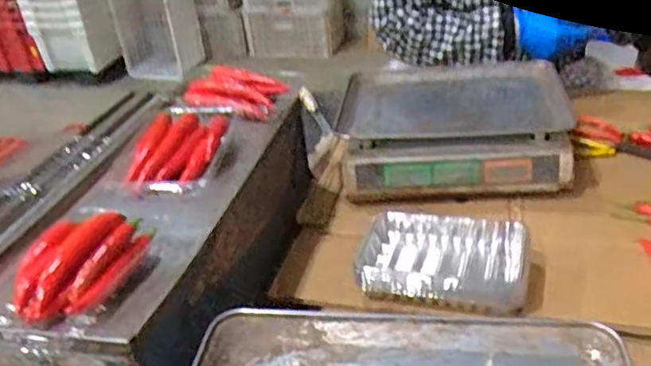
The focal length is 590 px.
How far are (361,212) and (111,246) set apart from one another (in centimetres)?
42.0

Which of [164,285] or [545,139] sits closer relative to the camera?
[164,285]

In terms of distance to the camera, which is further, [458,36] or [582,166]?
[458,36]

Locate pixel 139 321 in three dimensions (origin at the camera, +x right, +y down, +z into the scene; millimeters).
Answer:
(-147, 110, 463)

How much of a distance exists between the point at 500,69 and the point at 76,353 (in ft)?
2.498

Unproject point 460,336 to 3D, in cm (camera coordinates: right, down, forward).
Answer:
(11.0, 12.5, 47.7)

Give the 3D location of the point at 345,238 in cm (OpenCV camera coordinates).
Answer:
(2.8, 7.5, 79.8)

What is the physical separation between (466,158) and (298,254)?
0.267 metres

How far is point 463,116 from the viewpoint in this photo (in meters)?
0.843

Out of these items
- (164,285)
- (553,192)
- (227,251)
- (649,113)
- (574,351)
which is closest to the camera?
(574,351)

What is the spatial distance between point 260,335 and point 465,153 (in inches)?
16.96

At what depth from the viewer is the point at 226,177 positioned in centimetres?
64.7

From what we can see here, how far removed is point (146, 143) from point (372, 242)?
0.940ft

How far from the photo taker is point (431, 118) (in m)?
0.866

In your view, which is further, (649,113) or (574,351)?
(649,113)

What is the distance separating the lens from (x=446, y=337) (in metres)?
0.477

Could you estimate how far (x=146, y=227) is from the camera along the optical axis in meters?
0.539

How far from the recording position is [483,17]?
0.992 metres

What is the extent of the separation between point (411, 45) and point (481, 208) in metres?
0.364

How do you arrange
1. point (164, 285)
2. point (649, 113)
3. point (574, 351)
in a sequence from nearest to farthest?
point (574, 351) → point (164, 285) → point (649, 113)

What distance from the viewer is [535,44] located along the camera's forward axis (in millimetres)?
986

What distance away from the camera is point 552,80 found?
0.888m

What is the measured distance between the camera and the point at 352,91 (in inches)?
37.56
